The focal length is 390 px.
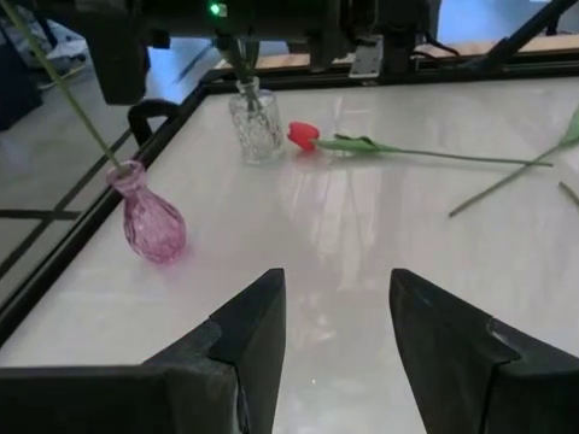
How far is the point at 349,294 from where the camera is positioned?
0.364 metres

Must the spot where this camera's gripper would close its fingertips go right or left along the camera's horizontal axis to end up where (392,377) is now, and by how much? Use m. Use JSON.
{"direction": "right", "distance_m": 0.066}

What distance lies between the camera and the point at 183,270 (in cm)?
42.3

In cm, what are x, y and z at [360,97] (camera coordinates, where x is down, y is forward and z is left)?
(-20.3, 65.8, -12.0)

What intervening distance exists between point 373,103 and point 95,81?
138.78 inches

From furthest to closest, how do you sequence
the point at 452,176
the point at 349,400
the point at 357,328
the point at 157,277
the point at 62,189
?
the point at 62,189, the point at 452,176, the point at 157,277, the point at 357,328, the point at 349,400

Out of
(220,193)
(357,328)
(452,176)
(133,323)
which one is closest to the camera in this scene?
(357,328)

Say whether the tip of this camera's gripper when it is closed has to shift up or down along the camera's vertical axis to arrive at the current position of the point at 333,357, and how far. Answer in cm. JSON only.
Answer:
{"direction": "down", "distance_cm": 9.6}

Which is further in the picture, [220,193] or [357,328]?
[220,193]

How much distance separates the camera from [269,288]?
91 mm

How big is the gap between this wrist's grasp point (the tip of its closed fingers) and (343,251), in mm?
300

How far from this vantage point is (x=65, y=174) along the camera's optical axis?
7.702 ft

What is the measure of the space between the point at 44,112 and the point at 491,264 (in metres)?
3.566

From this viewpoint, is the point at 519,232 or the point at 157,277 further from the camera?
the point at 157,277

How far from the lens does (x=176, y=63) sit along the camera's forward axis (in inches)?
139.76

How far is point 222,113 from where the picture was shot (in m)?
0.694

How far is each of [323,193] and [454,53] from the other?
0.407 m

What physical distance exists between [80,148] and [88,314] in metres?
2.511

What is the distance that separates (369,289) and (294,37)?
22.6 centimetres

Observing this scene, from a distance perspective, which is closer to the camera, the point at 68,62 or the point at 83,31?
the point at 83,31

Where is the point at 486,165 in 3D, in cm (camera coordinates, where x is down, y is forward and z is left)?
(-6.3, 47.0, -24.2)

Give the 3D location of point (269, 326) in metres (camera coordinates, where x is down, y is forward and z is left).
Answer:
(0.022, 0.079, 0.004)

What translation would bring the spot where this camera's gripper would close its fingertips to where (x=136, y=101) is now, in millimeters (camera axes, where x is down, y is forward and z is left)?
(-81, 100, 94)

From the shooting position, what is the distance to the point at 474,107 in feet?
1.887

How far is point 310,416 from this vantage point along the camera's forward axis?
0.287m

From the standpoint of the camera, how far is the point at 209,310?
1.237 ft
